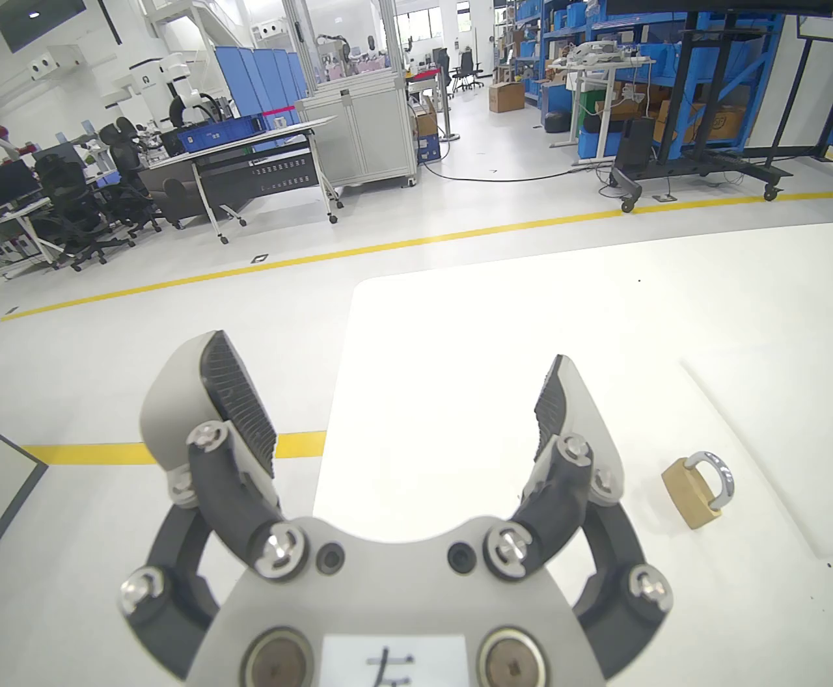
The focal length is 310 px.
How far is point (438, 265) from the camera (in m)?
1.952
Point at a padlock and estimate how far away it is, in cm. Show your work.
Pixel: (693, 492)
Edge pixels: (684, 457), (719, 516)
Span in the image = sqrt((719 - 684)^2 + (516 - 457)^2) = 69 px
Actual span: about 4.4 cm
Depth = focal length * actual span / span in the image = 310 * 4.4 / 69 = 19.8 cm
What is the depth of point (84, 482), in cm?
125.9
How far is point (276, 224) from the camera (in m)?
2.995
